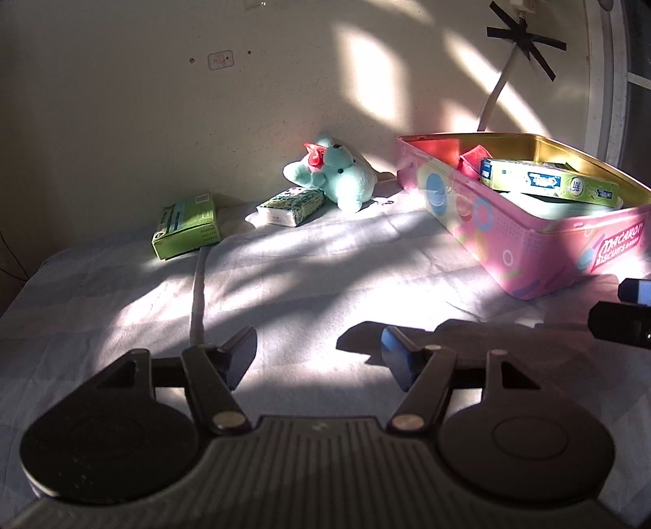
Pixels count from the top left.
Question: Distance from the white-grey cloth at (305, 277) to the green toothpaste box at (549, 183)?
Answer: approximately 28.2 centimeters

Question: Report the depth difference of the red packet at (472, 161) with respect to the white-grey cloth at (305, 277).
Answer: approximately 8.7 centimeters

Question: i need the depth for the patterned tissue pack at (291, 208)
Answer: approximately 33.6 centimeters

